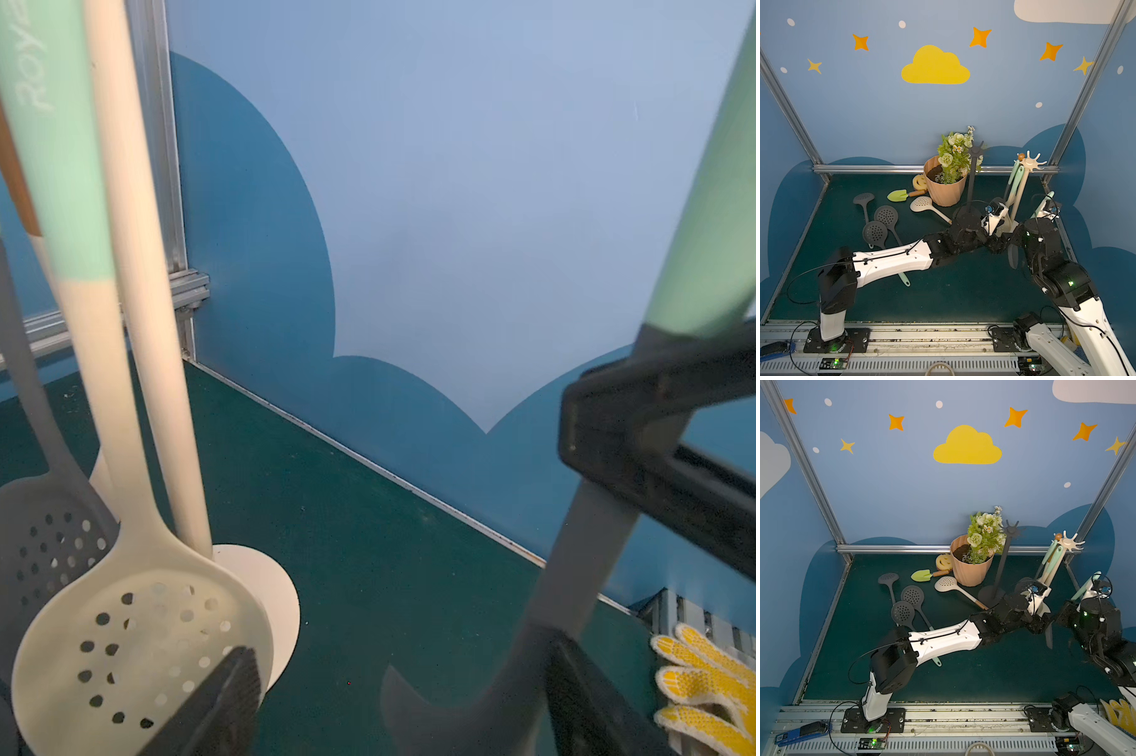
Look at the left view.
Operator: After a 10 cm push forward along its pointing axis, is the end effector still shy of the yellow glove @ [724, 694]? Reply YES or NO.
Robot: YES
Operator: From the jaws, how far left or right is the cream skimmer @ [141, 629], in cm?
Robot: left by 11.9 cm
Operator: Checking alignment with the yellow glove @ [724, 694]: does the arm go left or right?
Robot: right
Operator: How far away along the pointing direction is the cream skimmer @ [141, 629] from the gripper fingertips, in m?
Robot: 0.068 m
